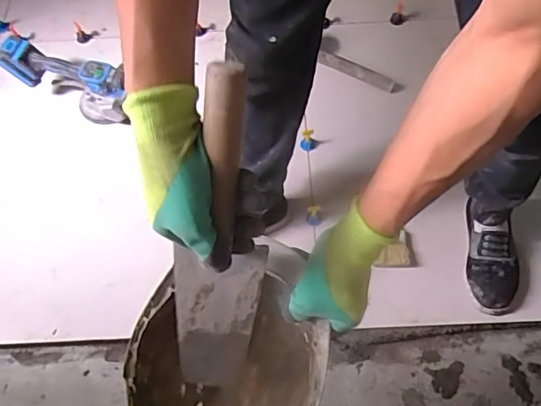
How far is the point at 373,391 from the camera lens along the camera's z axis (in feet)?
3.005

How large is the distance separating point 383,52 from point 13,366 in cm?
111.1

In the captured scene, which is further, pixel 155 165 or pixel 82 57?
pixel 82 57

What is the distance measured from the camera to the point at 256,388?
0.628 metres

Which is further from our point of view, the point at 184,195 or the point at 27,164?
the point at 27,164

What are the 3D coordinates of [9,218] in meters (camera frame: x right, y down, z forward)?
(-0.552, 0.033, 1.081)

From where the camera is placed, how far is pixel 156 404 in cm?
57.0

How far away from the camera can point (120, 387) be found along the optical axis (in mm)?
937

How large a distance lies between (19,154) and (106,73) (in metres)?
0.285

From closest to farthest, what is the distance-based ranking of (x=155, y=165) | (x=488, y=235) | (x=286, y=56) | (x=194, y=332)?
(x=155, y=165) < (x=194, y=332) < (x=286, y=56) < (x=488, y=235)

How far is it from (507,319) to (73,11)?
1.223 m

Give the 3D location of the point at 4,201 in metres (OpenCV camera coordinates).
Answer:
(-0.571, -0.004, 1.099)

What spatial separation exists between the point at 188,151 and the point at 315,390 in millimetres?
281

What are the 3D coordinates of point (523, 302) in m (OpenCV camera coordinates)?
(0.463, 0.182, 0.938)

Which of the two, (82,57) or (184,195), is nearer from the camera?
(184,195)

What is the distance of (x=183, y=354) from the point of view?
55.4cm

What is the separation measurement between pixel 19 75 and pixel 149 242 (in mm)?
473

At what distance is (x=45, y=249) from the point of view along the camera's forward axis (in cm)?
104.0

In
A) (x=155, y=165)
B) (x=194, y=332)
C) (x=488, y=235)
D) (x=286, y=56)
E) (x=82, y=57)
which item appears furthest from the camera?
(x=82, y=57)

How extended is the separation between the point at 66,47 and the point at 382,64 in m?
0.800

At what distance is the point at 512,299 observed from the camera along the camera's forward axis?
932mm

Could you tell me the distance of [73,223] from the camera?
106.7cm

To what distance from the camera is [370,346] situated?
3.110 feet
